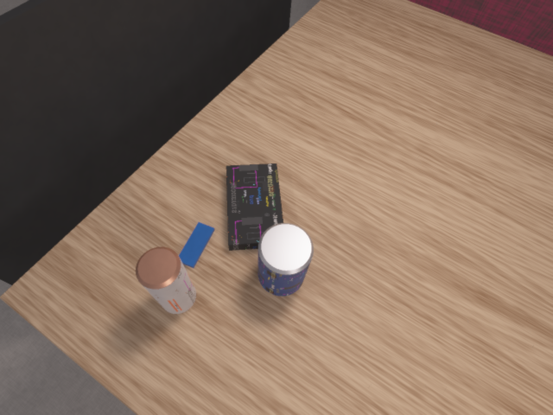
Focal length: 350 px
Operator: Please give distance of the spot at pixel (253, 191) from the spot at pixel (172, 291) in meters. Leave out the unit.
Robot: 0.23
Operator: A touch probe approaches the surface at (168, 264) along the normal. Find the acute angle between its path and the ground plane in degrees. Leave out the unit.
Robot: 90
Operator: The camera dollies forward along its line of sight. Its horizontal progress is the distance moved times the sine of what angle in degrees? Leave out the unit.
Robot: 30
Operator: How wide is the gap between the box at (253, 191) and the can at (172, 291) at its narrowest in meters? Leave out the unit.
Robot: 0.08
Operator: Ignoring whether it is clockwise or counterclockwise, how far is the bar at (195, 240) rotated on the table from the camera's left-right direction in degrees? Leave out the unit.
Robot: 68
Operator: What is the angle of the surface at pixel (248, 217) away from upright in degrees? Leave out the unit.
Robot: 90
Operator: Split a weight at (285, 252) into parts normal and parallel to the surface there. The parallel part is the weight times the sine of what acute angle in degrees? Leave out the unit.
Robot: 0
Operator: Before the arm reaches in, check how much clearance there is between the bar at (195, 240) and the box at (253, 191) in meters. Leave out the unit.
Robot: 0.02
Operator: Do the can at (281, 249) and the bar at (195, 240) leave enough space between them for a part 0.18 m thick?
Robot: Nope
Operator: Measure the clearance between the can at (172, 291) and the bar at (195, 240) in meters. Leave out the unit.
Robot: 0.02
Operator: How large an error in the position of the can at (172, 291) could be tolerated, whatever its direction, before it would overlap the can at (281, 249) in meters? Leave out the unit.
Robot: 0.10
